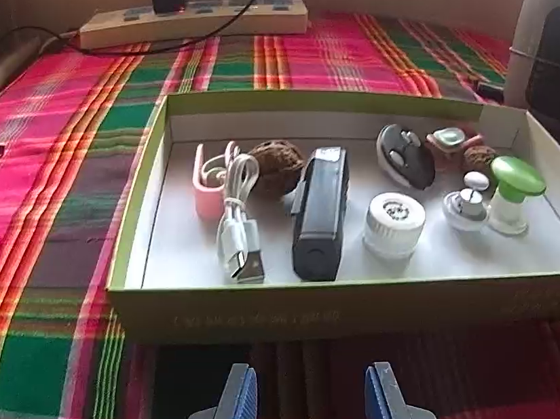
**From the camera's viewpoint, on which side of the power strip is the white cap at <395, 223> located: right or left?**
Right

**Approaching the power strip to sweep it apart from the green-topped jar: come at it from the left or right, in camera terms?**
Right

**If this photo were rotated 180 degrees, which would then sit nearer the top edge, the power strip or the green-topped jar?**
The green-topped jar

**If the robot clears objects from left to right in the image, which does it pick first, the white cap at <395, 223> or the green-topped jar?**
The white cap

